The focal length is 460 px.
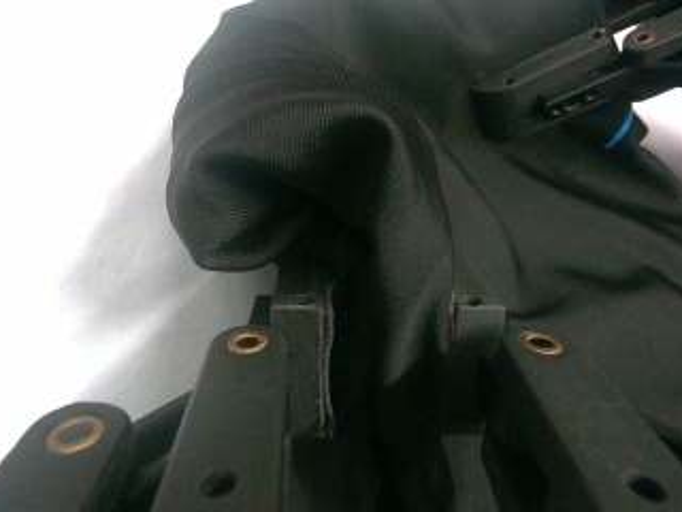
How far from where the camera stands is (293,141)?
3.08 inches

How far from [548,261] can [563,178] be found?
1.39 inches

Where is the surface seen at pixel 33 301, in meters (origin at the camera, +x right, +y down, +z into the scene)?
(-0.070, 0.010, 0.102)

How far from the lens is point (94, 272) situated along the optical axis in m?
0.110

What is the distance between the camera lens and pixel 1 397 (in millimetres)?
92

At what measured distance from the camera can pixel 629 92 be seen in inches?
5.97

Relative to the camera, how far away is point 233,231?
0.085 metres

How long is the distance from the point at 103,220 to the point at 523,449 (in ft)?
0.349

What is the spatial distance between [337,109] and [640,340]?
0.155 meters

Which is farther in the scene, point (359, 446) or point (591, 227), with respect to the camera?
point (591, 227)

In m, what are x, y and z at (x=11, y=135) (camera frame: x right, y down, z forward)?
(-0.085, -0.031, 0.115)

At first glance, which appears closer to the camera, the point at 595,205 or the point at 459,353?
the point at 459,353

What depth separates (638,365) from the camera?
6.55 inches

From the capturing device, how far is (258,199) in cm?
8.5

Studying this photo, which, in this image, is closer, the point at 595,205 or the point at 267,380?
the point at 267,380

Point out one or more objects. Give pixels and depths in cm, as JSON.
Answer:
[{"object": "cloth", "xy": [555, 214], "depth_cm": 18.0}]

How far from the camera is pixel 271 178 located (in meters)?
0.083

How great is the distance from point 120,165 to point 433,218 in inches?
3.55
